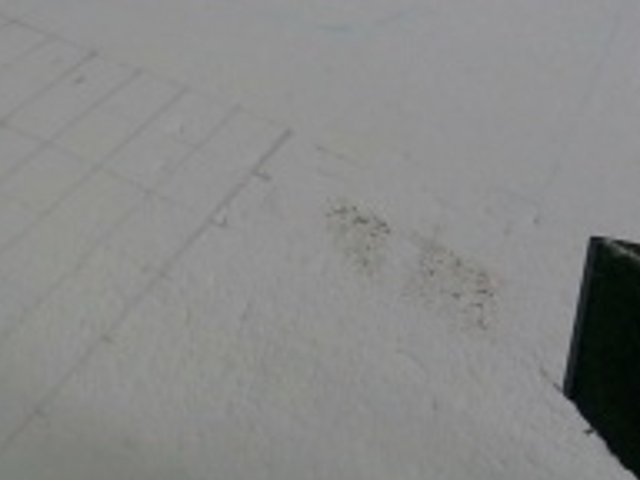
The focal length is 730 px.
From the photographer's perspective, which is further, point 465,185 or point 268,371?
point 465,185

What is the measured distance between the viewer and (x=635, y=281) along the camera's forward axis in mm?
92

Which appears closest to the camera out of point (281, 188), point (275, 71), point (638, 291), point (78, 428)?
point (638, 291)

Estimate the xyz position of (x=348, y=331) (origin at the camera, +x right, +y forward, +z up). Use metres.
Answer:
(0.006, 0.178, -0.022)

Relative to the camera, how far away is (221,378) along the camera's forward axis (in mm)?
164

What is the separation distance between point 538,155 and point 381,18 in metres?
0.087

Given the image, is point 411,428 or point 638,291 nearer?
point 638,291

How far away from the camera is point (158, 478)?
145 millimetres

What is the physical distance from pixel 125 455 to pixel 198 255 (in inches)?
2.33

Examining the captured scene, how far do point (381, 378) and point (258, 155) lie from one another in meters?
0.082

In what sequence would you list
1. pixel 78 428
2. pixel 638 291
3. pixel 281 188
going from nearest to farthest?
pixel 638 291
pixel 78 428
pixel 281 188

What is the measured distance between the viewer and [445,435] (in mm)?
163

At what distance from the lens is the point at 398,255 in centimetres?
19.9

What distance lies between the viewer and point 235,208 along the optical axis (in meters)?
0.202

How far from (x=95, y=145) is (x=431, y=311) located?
109 mm

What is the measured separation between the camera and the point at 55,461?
143 mm

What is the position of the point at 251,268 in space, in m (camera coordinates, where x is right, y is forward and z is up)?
(-0.018, 0.188, -0.007)

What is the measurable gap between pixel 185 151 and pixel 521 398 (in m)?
0.115

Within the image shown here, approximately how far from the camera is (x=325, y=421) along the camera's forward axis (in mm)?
160

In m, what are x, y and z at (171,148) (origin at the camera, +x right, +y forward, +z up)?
(-0.045, 0.217, 0.028)

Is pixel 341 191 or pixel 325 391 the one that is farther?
pixel 341 191

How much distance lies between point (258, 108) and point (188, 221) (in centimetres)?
5.7

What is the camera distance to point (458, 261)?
0.655ft
